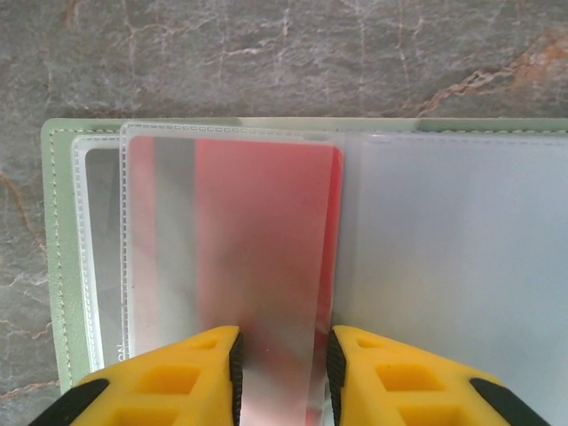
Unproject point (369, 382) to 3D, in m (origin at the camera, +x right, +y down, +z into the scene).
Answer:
(0.015, 0.031, 0.063)

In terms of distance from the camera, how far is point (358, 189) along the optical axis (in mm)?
83

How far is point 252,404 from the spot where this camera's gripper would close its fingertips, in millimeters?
21

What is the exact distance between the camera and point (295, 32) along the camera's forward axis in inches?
3.47

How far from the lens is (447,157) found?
7.9 centimetres

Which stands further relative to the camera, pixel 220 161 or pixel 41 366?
pixel 41 366

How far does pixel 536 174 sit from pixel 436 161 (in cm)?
2.2

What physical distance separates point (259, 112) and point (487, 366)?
86mm

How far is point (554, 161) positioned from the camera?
77mm

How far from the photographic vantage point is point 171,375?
0.071 metres

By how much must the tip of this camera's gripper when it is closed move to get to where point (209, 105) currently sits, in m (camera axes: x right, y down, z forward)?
(-0.021, -0.064, 0.000)

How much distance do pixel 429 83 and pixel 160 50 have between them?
71mm

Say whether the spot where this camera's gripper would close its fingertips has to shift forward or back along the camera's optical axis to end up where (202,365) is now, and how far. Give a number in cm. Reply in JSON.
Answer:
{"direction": "back", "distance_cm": 2.5}

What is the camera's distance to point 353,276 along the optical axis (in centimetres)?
8.7

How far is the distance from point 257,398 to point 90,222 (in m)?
0.069

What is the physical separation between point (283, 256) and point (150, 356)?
0.119 feet

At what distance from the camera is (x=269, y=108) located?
91 mm

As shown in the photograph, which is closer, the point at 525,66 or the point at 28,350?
the point at 525,66

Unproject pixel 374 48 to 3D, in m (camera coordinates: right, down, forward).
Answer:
(0.022, -0.040, 0.086)

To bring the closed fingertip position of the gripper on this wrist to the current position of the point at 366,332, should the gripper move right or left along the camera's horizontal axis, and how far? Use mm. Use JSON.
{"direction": "right", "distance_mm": 19}

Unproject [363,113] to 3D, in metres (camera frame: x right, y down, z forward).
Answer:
(0.019, -0.025, 0.088)

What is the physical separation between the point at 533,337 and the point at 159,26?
0.124 m

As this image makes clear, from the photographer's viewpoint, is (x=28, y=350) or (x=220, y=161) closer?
(x=220, y=161)

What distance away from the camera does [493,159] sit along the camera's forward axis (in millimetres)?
78

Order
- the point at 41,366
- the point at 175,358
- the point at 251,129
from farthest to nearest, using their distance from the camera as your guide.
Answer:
1. the point at 41,366
2. the point at 251,129
3. the point at 175,358

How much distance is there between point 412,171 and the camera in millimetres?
81

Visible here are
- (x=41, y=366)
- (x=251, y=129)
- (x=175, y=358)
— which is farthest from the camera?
(x=41, y=366)
